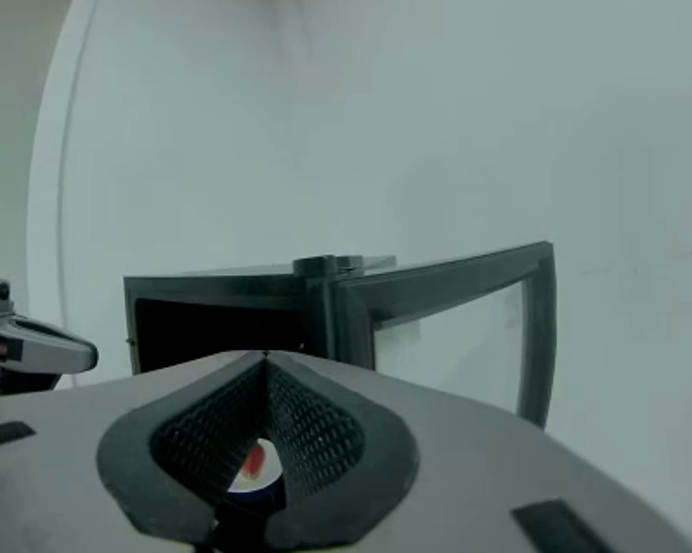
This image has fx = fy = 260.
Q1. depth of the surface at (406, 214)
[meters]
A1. 0.838 m

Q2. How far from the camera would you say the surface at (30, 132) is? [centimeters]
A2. 41.1 cm

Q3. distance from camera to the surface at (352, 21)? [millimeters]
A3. 767 mm

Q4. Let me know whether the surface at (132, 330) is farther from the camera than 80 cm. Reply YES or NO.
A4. NO

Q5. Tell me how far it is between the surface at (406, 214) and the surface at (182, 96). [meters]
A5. 0.904 m

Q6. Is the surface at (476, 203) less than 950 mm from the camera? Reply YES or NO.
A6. YES

